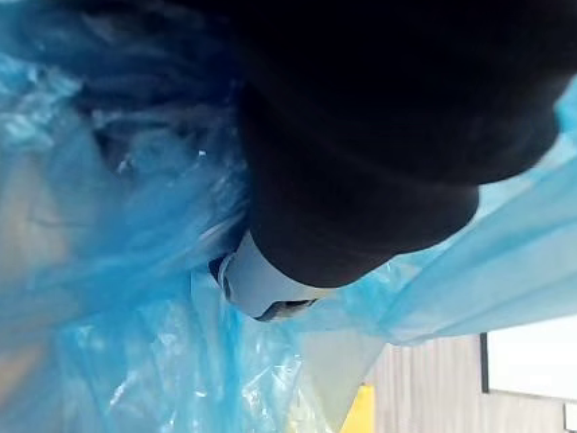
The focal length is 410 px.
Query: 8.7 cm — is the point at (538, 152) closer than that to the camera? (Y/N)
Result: Y
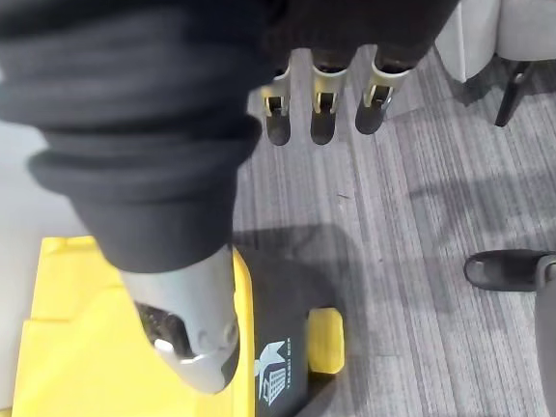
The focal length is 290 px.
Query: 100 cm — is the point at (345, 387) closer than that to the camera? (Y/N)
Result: Y
